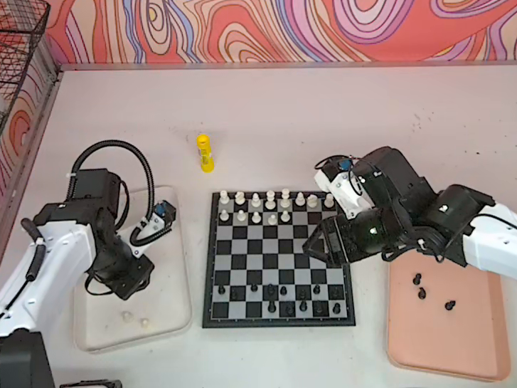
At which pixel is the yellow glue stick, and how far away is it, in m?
(207, 162), 1.027 m
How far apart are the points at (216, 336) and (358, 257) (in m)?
0.298
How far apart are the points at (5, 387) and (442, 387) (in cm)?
63.8
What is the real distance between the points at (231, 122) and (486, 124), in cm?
55.6
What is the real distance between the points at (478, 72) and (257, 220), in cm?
68.2
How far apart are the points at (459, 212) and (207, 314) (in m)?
0.460
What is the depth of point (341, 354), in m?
0.838
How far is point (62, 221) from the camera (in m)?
0.604
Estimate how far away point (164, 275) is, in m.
0.908
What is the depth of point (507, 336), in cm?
82.8
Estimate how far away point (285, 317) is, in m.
0.846
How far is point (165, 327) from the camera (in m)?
0.834
